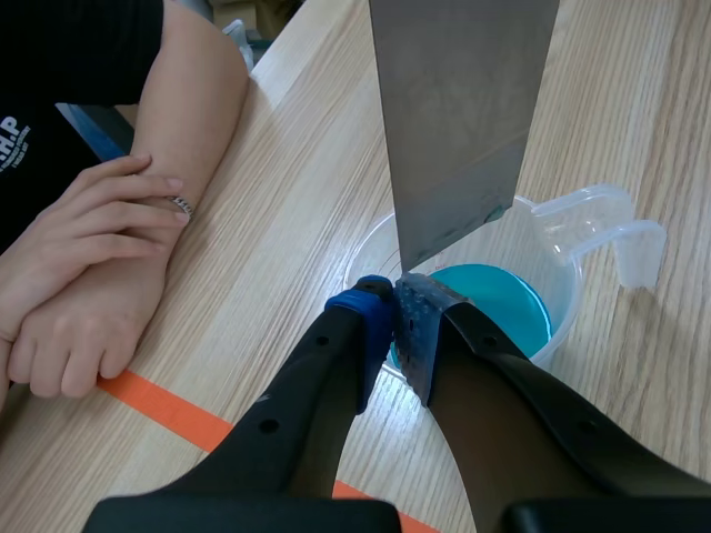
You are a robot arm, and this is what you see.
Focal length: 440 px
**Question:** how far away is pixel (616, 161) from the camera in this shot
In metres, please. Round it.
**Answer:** ~0.28 m

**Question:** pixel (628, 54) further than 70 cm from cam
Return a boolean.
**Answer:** false

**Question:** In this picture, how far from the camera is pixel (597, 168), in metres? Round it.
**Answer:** ~0.28 m

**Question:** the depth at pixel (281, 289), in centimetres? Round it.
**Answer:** ~31 cm

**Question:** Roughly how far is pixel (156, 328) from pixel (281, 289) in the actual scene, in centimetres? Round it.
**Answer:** ~11 cm

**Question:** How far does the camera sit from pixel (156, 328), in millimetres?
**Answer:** ~330 mm

